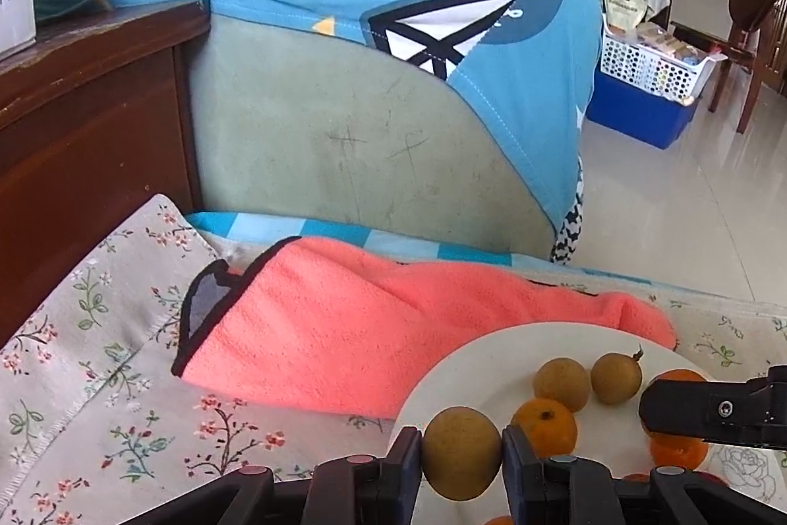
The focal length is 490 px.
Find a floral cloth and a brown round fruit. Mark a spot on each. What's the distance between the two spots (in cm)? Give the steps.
Floral cloth: at (78, 430), depth ≈ 20.2 cm
Brown round fruit: at (459, 442), depth ≈ 13.2 cm
Offset across the image ≈ 21.1 cm
Depth offset = 20.2 − 13.2 = 7.0 cm
Distance = √(offset across the image² + depth offset²) = √(21.1² + 7.0²) = 22.2 cm
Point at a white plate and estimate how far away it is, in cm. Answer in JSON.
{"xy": [489, 374], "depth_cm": 25.3}
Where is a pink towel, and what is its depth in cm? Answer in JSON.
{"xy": [324, 326], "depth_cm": 25.1}
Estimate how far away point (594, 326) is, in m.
0.283
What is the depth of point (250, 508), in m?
0.077
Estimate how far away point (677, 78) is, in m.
1.366
